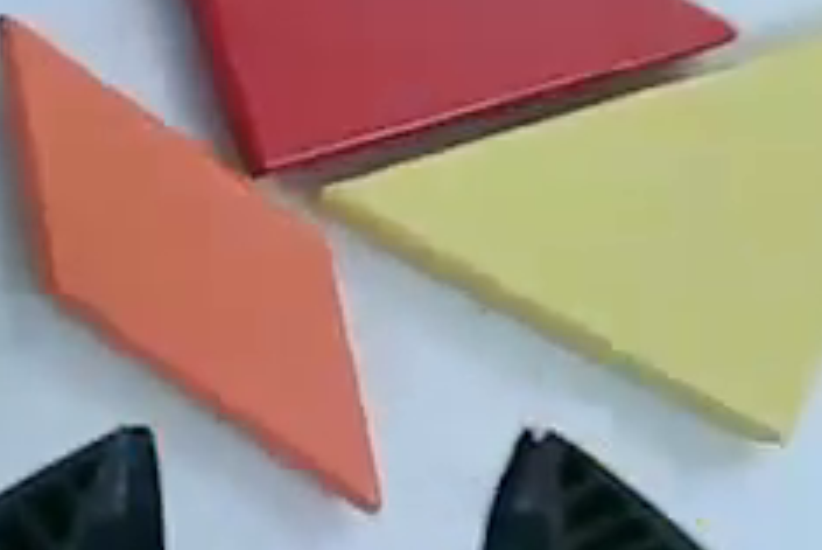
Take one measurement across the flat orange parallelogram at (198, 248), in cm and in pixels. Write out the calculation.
Actual size ≈ 2.8 cm
Edges: (125, 353), (245, 181)
Apparent size = sqrt((245 - 125)^2 + (353 - 181)^2) = 210 px
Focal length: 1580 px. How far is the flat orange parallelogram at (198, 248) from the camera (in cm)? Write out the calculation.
Distance from the camera = focal length * actual size / apparent size = 1580 * 2.8 / 210 = 21.1 cm
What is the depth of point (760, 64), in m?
0.229
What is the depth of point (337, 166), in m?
0.220
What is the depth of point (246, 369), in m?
0.207
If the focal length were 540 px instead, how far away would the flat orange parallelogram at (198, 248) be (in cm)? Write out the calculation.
Distance from the camera = focal length * actual size / apparent size = 540 * 2.8 / 210 = 7.2 cm
